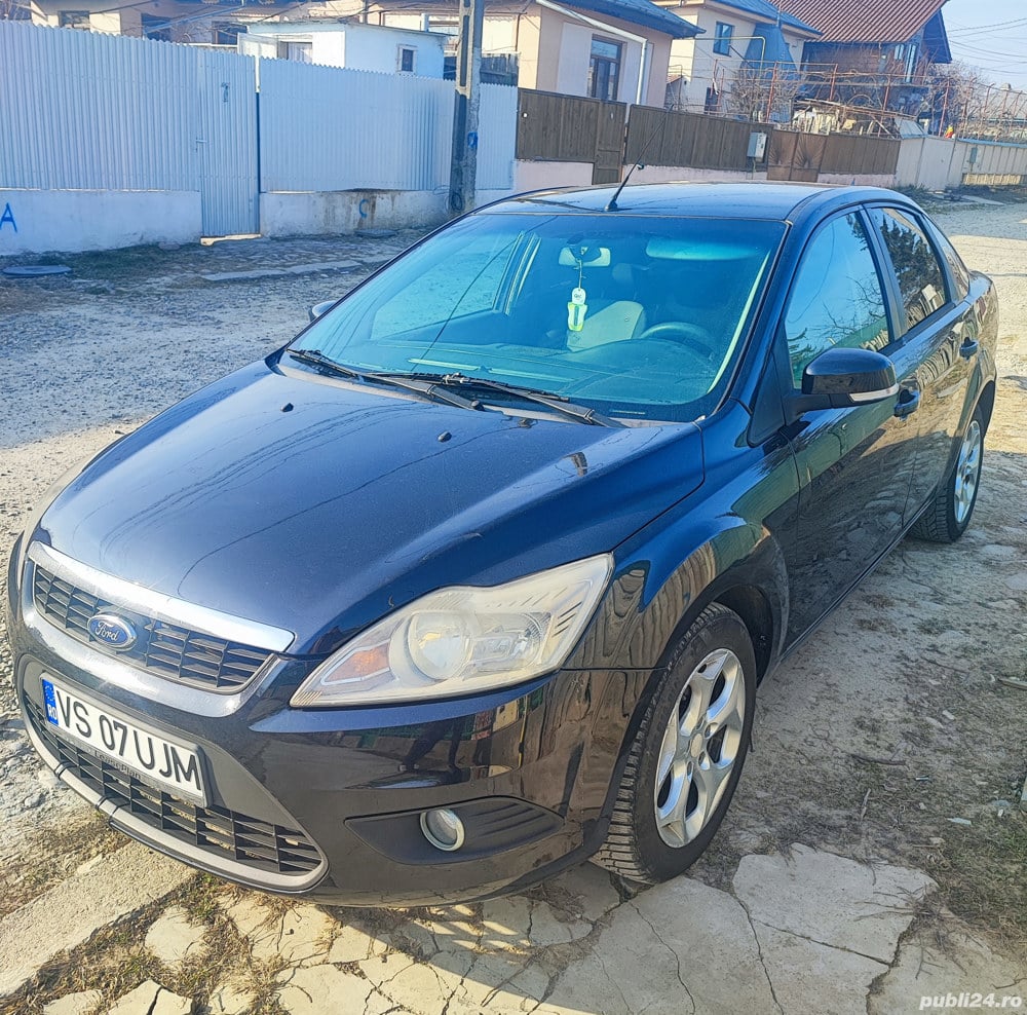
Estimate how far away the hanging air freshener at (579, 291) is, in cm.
319.5
